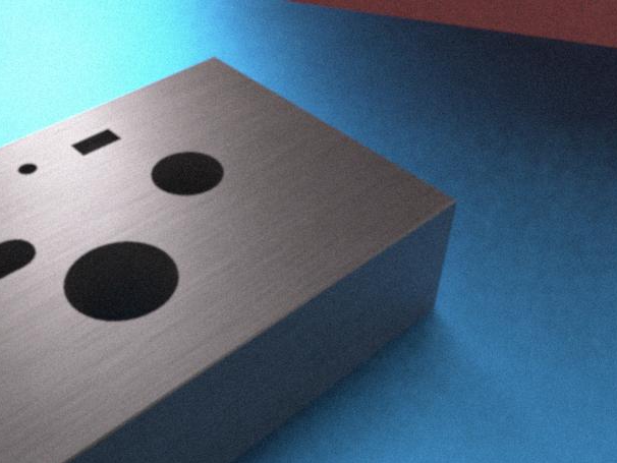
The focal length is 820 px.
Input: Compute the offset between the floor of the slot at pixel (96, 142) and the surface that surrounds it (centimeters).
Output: 0.4 centimeters
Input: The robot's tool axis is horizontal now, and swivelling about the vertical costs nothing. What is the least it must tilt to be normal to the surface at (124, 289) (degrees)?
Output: 0°
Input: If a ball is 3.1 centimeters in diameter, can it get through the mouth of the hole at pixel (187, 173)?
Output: no
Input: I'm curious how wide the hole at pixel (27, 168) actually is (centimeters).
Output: 0.6 centimeters
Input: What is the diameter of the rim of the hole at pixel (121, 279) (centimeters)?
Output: 3.0 centimeters
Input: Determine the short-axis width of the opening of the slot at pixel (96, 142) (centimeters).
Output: 0.8 centimeters
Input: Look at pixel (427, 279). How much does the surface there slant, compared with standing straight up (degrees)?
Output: 0°
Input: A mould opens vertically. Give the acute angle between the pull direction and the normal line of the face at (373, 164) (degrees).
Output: 0°
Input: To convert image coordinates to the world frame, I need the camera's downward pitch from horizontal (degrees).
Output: 41°
